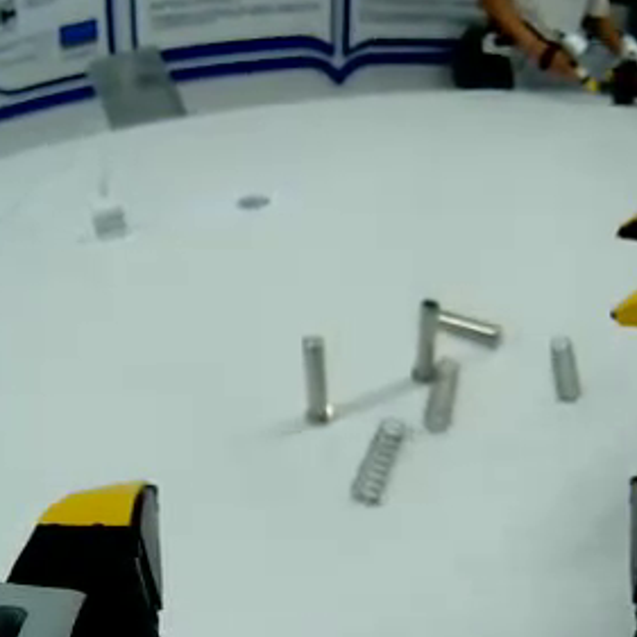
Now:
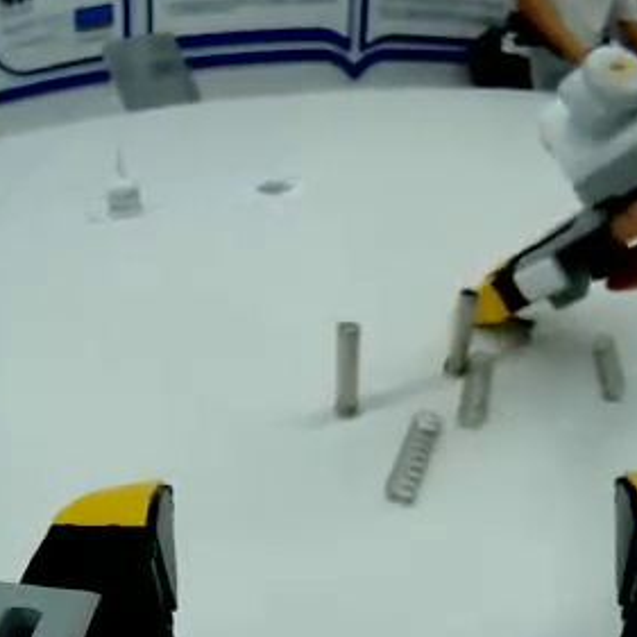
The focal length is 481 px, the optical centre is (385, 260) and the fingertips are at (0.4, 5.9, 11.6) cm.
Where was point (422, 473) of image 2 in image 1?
[386, 475]
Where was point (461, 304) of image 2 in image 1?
[423, 315]
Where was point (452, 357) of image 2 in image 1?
[418, 364]
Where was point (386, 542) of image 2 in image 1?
[357, 544]
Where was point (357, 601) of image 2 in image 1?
[327, 596]
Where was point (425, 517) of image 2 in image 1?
[393, 518]
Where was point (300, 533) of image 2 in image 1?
[275, 534]
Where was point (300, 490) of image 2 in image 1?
[275, 494]
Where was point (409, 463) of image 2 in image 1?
[373, 466]
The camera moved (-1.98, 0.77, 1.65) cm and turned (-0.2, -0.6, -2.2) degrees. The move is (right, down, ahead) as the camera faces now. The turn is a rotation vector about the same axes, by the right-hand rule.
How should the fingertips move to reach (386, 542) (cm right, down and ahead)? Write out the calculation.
Same point in image 1: (357, 544)
Lens distortion: too large to triangulate
Depth ≈ 19.1 cm
Right of the camera ≈ 0.0 cm
Down from the camera ≈ 12.8 cm
Offset = (right, down, depth) - fingertips = (0.0, 12.8, 19.1) - (0.4, 5.9, 11.6) = (-0.4, 6.9, 7.5) cm
Between the fingers? no
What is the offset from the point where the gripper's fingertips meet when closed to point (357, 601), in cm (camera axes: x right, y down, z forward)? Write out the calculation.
Same point in image 1: (327, 596)
Lens distortion: too large to triangulate
Depth ≈ 16.4 cm
Right of the camera ≈ -1.2 cm
Down from the camera ≈ 14.3 cm
Offset = (right, down, depth) - fingertips = (-1.2, 14.3, 16.4) - (0.4, 5.9, 11.6) = (-1.6, 8.4, 4.8) cm
Between the fingers? no
